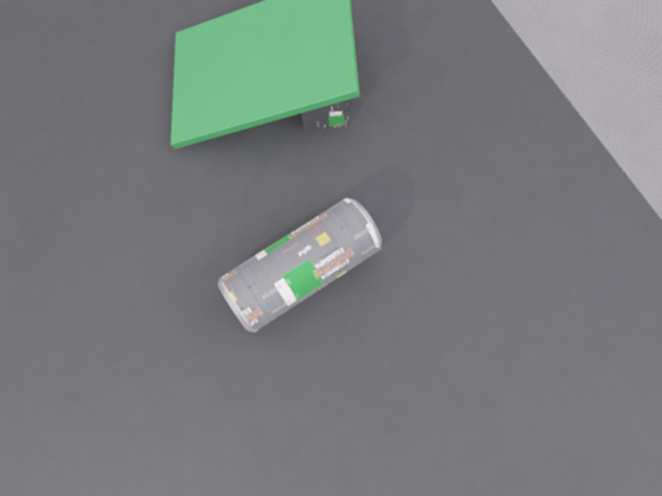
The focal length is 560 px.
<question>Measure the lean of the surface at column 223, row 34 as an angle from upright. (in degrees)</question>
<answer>72</answer>
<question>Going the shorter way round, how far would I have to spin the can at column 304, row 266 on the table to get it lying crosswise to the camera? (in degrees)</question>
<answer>34</answer>
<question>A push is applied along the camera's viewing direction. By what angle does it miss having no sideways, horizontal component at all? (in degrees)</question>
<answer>21</answer>
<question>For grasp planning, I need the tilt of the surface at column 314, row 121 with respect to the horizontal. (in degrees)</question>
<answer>90</answer>
